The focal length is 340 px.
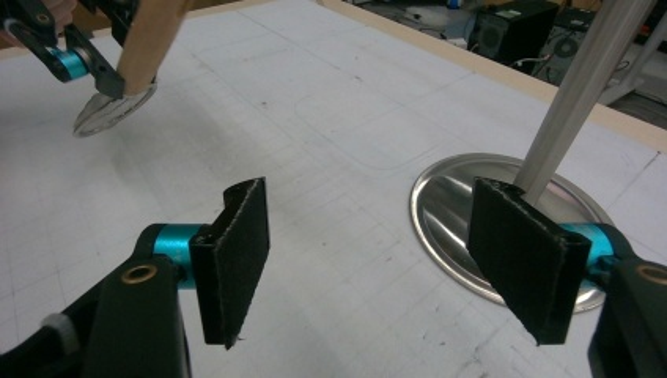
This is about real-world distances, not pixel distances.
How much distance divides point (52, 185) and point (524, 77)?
50.4 cm

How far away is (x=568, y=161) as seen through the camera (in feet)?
0.975

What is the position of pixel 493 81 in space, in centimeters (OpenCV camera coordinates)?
(19.1, -12.9, 40.3)

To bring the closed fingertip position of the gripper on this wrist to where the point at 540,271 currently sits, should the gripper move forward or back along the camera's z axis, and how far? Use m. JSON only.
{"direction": "back", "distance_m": 0.040}

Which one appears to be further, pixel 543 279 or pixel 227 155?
pixel 227 155

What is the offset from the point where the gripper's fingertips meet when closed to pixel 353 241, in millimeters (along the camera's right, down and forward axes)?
(5, 27, 123)

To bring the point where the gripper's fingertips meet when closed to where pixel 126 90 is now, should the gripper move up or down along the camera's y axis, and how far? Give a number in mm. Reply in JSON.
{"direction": "up", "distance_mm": 68}

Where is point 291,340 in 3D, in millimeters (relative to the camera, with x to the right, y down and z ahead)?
(-22, 83, 188)

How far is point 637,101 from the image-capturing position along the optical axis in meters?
1.569

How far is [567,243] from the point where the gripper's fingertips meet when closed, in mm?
59

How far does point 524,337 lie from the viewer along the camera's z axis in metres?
0.189

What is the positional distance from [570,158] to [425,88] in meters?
0.163

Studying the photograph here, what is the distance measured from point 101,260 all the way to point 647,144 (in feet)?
1.534

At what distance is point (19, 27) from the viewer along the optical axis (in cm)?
17.8

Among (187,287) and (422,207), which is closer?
(187,287)

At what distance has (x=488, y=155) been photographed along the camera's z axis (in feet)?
0.975

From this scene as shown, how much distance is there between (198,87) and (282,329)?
11.97 inches

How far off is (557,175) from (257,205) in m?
0.274

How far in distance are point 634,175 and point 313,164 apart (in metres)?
0.270

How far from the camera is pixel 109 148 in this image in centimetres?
30.8

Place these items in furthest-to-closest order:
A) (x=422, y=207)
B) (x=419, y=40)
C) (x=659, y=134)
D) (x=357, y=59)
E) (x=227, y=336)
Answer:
(x=419, y=40)
(x=357, y=59)
(x=659, y=134)
(x=422, y=207)
(x=227, y=336)

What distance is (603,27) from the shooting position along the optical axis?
6.16 inches

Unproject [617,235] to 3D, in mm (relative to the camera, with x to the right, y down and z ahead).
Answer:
(62, 10, 74)

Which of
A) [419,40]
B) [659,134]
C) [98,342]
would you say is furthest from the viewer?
[419,40]

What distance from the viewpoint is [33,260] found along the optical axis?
223 millimetres

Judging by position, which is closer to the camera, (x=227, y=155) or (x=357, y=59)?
(x=227, y=155)

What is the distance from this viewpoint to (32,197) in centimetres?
26.4
